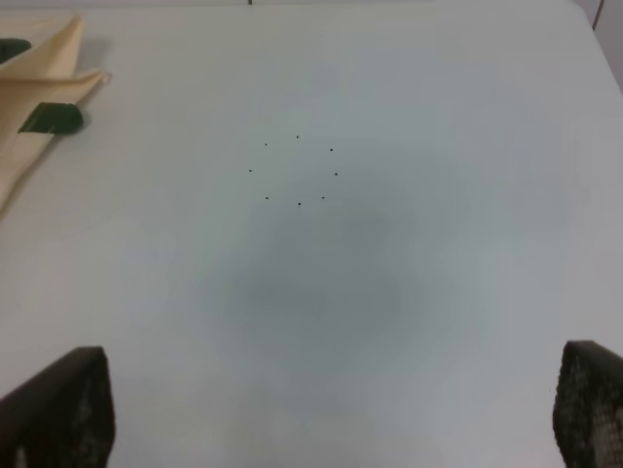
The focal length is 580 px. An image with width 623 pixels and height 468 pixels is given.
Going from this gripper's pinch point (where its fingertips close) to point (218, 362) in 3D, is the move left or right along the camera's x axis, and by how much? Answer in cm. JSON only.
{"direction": "left", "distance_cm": 6.7}

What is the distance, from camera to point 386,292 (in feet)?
1.410

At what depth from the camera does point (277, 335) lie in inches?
16.22

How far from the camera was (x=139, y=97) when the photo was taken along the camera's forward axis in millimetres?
594

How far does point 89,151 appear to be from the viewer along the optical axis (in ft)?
1.794

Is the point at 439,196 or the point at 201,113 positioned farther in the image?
the point at 201,113

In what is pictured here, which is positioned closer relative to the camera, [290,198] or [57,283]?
[57,283]

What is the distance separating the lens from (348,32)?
0.643m

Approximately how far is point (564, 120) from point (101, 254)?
41.8 cm

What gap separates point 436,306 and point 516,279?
0.211 feet

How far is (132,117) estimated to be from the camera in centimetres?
57.4

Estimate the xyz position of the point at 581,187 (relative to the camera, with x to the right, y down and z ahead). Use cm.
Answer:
(22.3, -4.1, 48.4)

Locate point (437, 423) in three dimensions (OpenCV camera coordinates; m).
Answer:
(0.080, 0.115, 0.367)

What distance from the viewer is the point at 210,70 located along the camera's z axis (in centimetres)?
61.4

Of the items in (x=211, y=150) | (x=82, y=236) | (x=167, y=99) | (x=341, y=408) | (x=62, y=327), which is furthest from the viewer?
(x=167, y=99)

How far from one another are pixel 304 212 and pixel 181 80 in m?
0.226

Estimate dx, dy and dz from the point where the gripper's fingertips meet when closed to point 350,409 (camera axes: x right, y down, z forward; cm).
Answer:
(2.2, 7.9, 25.5)

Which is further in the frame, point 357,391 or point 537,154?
point 537,154

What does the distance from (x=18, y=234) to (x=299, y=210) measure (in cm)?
23.1

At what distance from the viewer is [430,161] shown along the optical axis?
0.513 meters

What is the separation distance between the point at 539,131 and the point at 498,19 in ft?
0.587

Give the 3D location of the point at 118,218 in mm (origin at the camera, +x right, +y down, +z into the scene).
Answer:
(-159, -16, 492)

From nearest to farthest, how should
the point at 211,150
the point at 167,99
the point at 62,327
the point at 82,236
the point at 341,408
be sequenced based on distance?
1. the point at 341,408
2. the point at 62,327
3. the point at 82,236
4. the point at 211,150
5. the point at 167,99

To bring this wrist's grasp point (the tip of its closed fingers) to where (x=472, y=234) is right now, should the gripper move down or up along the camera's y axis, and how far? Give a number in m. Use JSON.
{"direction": "up", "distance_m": 0.033}

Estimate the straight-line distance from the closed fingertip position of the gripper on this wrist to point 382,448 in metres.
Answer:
0.261

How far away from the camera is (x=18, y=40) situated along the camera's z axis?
62.4cm

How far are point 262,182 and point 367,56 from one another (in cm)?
20.4
